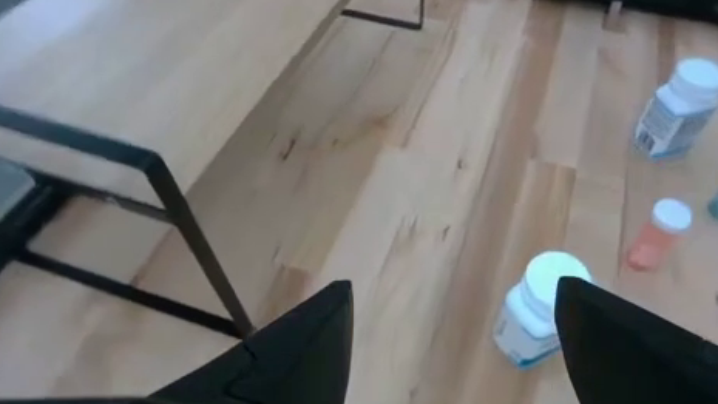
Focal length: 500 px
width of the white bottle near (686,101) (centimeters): 5
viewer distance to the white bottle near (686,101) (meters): 0.42
